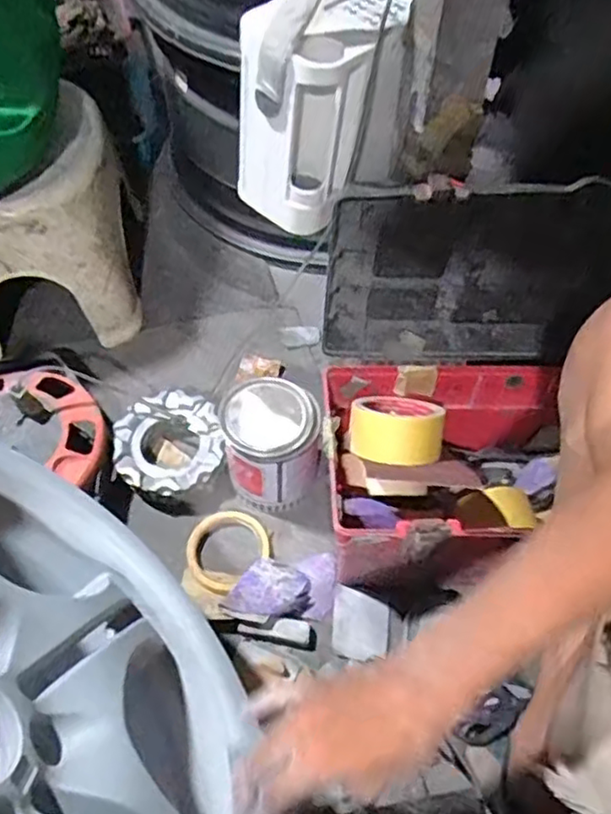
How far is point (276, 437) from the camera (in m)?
0.689
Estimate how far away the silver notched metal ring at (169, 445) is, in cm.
79.1
